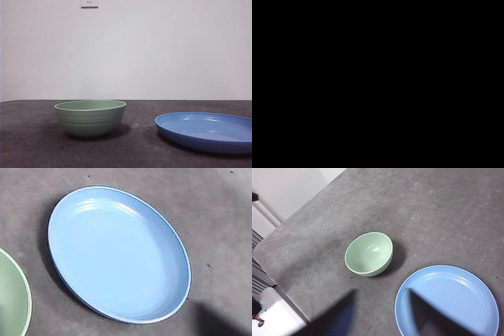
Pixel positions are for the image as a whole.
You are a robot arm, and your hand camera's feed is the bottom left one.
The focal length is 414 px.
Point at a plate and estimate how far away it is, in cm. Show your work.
Location: (117, 254)
Edge pixels: (57, 202), (179, 309)
Size in pixels = sqrt((179 - 57)^2 + (309 - 202)^2) = 162 px
True size: about 19.9 cm
Depth = focal length * true size / size in pixels = 414 * 19.9 / 162 = 50.9 cm
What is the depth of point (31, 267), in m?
0.480
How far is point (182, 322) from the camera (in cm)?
52.3
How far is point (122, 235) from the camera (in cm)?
56.0
